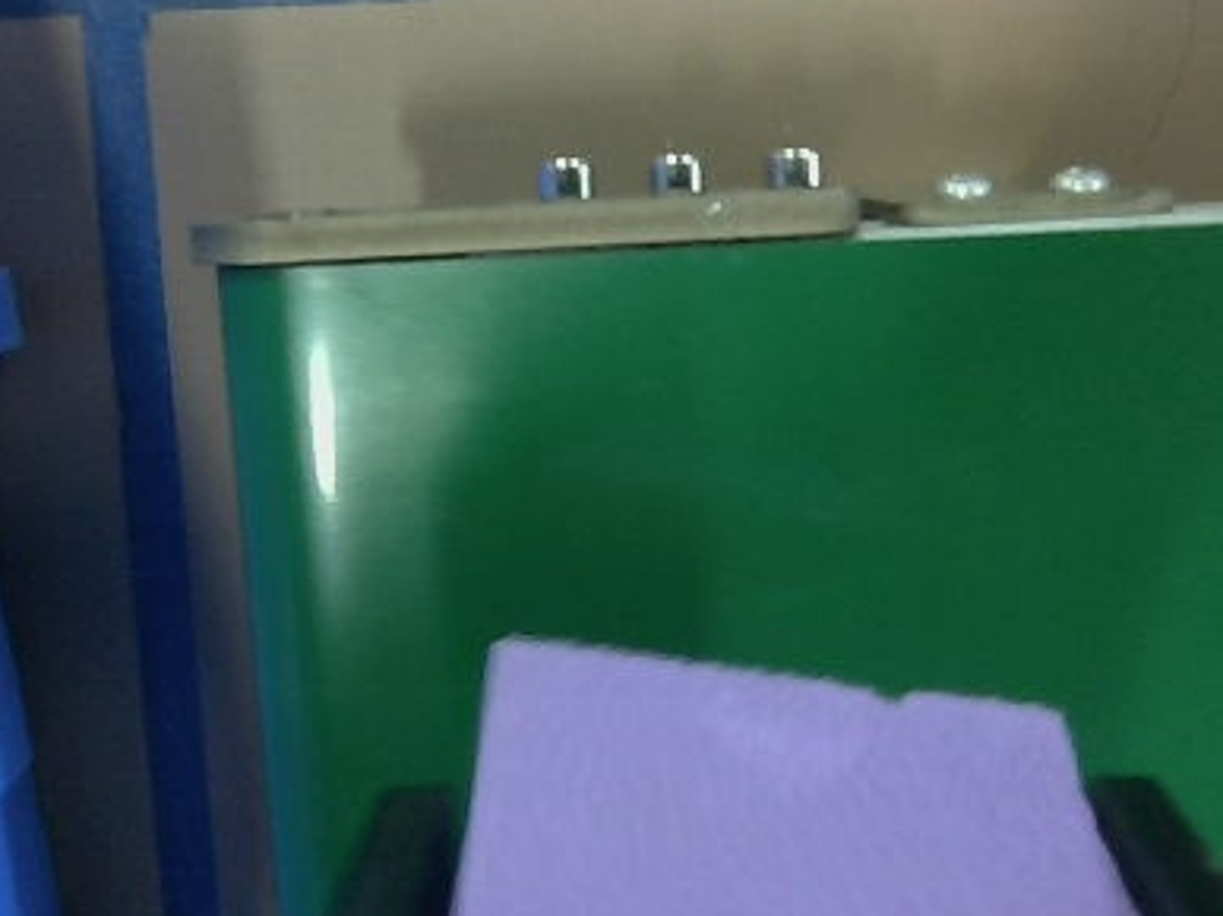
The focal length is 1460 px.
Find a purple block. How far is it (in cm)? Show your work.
Pixel: (737, 876)
Edge pixels: (462, 862), (1107, 862)
Size in the image = 1107 - 462 = 645 px
True size: about 5.7 cm
Depth = focal length * true size / size in the image = 1460 * 5.7 / 645 = 12.9 cm
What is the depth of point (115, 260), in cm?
24.6
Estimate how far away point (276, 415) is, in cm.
17.9
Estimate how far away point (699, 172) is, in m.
0.243
